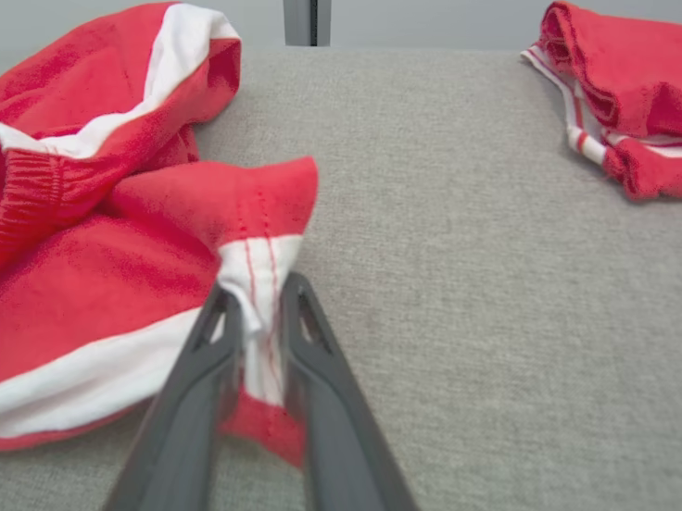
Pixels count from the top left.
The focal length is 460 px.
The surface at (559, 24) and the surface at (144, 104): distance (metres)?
0.269 m
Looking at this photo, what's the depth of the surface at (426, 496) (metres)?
0.131 m
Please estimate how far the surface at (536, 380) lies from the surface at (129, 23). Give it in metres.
0.239 m
